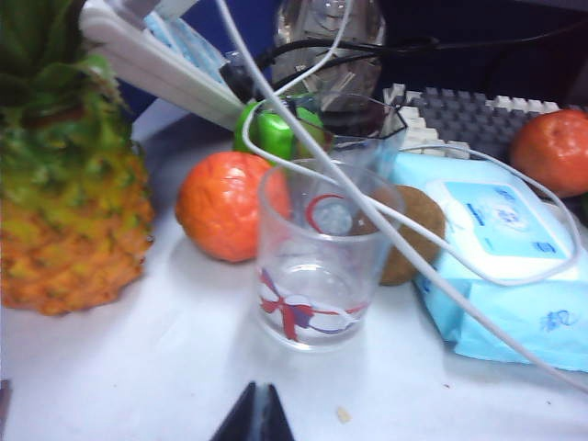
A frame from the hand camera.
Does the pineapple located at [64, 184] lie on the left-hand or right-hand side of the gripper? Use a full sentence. The side of the gripper that the pineapple located at [64, 184] is on is the left.
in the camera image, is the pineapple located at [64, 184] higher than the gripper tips Yep.
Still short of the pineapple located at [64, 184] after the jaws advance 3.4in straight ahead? Yep.
